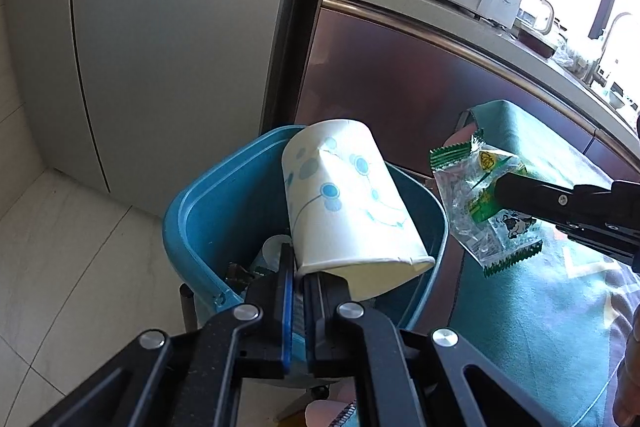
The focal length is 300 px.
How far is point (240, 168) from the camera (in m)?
0.265
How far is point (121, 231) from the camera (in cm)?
89.5
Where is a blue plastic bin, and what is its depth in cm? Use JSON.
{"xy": [194, 219], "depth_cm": 23.1}
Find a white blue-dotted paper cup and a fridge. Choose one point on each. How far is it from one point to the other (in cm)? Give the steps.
White blue-dotted paper cup: at (344, 208), depth ≈ 11.9 cm
Fridge: at (175, 18), depth ≈ 47.9 cm
Difference across the image ≈ 38.7 cm
Depth difference = 47.9 − 11.9 = 36.0 cm
Straight-line distance = √(difference across the image² + depth difference²) = √(38.7² + 36.0²) = 52.9 cm
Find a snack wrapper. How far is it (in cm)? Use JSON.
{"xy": [480, 210], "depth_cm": 13.7}
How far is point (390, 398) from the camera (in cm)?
4.5
